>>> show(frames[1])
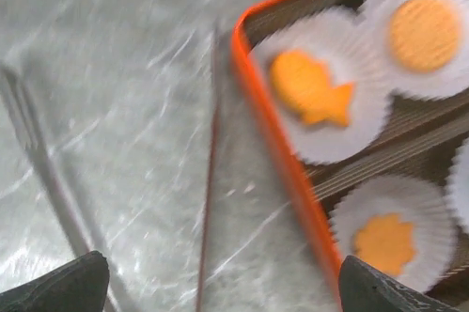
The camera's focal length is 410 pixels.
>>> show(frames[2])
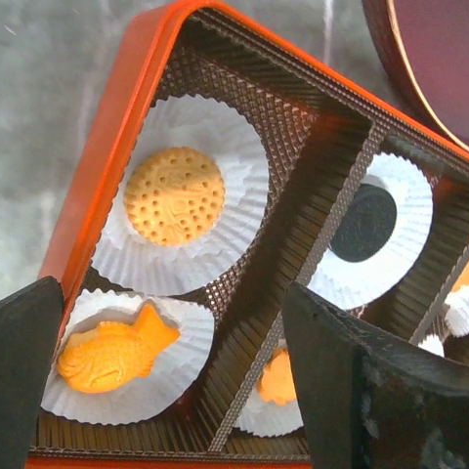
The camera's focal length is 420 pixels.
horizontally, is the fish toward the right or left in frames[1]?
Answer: right
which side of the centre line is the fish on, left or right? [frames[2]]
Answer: left
